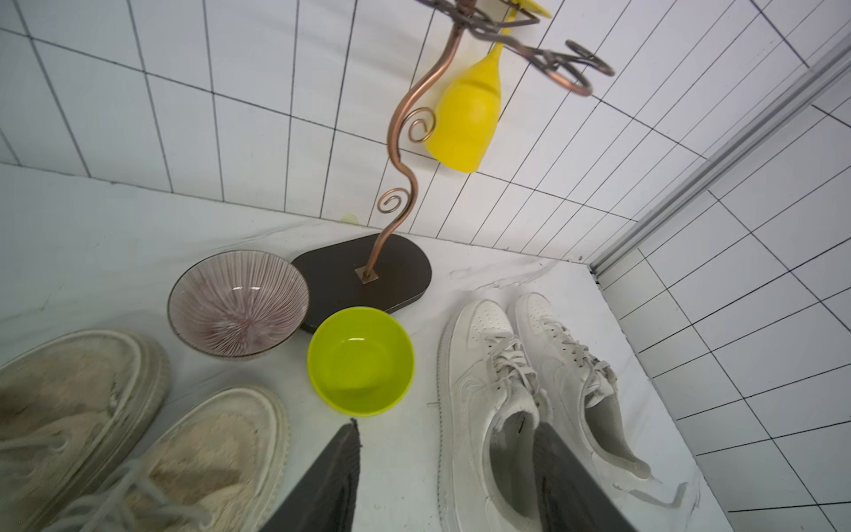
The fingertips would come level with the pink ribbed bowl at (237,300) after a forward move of 20.4 centimeters.
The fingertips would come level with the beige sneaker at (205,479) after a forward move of 6.5 centimeters.
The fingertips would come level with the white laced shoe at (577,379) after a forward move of 19.7 centimeters.
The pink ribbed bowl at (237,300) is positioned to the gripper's left.
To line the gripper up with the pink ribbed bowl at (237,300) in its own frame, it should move 21.2 centimeters left and 8.4 centimeters down.
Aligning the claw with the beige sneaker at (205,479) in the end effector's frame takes 16.8 centimeters left and 13.7 centimeters down.
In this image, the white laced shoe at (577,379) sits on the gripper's right.
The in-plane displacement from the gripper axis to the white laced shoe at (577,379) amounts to 16.5 centimeters right and 18.3 centimeters down.
